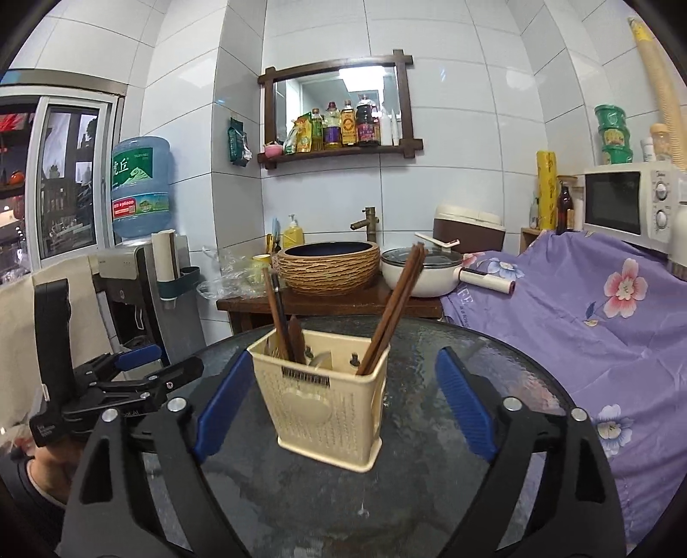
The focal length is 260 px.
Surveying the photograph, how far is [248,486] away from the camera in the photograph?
229mm

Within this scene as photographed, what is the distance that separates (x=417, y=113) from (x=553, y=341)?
1.077 metres

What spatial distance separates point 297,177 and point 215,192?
441mm

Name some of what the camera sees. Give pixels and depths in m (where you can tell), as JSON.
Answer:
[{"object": "water dispenser", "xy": [137, 274]}, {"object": "holder", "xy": [330, 404], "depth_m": 0.236}]

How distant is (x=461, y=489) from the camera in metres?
0.207

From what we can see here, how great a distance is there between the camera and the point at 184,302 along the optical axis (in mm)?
925

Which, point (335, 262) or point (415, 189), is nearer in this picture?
point (335, 262)

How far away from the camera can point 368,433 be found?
23.9 centimetres

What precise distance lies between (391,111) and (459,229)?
65.0 cm

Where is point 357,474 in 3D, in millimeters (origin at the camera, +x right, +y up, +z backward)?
(18, -238, -254)

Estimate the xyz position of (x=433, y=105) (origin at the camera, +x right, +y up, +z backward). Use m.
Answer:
(0.424, 0.804, -0.996)

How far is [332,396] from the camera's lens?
230 millimetres

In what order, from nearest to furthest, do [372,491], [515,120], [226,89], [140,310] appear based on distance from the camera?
1. [372,491]
2. [140,310]
3. [226,89]
4. [515,120]

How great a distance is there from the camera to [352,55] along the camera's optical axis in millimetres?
980

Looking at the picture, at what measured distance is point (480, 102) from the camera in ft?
3.084

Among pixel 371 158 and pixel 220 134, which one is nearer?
pixel 220 134

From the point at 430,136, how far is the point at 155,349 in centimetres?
124.7

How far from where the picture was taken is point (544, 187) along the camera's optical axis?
33.14 inches
